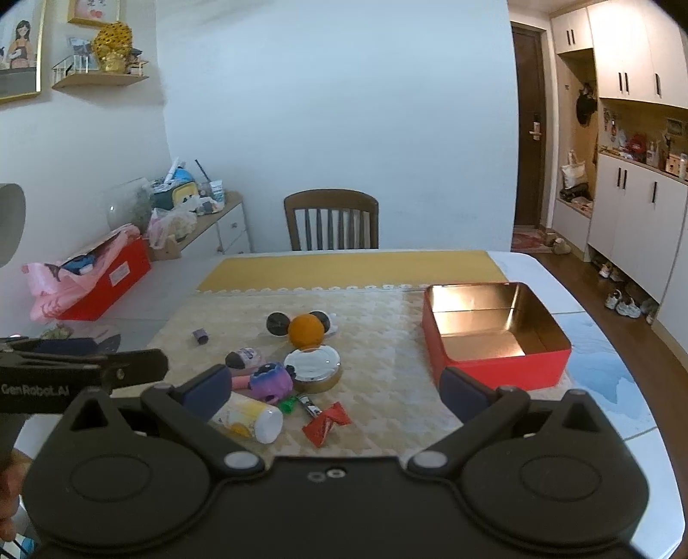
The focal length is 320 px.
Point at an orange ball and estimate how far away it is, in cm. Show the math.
Location: (306, 330)
Edge pixels: (288, 333), (324, 328)
Size in the image = √((324 − 288)² + (333 − 328)²) = 36 px
Physical size ≈ 5.3 cm
Distance from the camera = focal length × physical size / size in the image = 320 × 5.3 / 36 = 47.1 cm
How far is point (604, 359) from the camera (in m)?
0.37
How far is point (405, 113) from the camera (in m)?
1.16
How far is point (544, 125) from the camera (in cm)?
227.8
